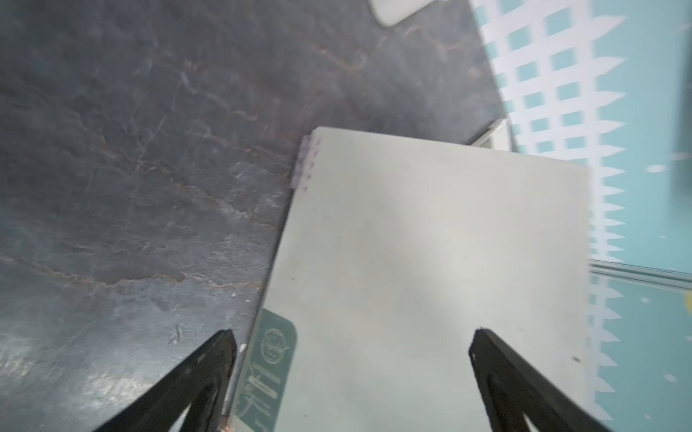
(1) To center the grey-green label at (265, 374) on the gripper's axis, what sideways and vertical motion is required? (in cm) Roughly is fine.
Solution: Left 6 cm, down 8 cm.
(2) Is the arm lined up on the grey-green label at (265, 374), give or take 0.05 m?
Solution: No.
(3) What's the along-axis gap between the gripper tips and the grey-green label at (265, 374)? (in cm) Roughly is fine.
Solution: About 4 cm.
